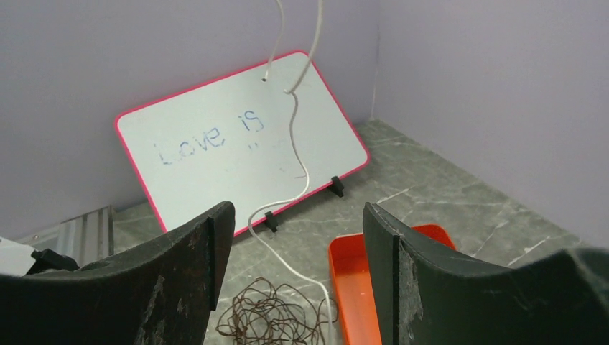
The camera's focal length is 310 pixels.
which way to nudge the arm for the orange tray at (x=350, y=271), left or right
Use a full sentence.
With the gripper as reference, the orange tray sits to the right.
How far does the hand need to go straight ahead to be even with the orange tray? Use a full sentence.
To be level with the orange tray, the gripper must still advance 117 mm.
